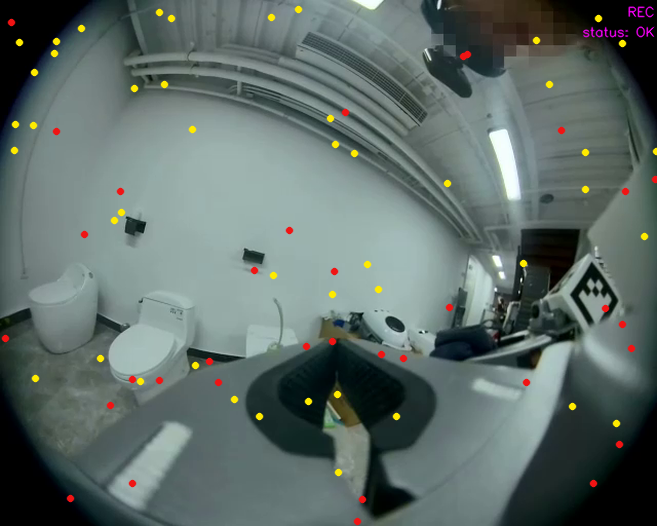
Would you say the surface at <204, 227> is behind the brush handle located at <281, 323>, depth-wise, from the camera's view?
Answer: Yep.
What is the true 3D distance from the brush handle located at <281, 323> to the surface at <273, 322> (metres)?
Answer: 0.65 metres.
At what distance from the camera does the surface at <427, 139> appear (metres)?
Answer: 1.40 metres.
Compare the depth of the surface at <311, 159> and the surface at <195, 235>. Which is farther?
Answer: The surface at <311, 159>.
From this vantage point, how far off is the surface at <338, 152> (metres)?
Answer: 1.56 metres.
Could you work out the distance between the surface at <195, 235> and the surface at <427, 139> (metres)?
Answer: 2.67 metres.
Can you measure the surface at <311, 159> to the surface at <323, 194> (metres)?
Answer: 0.41 metres.
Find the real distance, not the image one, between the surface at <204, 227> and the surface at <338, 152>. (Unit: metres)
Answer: 1.59 metres.
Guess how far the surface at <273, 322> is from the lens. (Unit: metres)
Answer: 1.40 metres.
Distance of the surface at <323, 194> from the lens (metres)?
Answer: 1.52 metres.
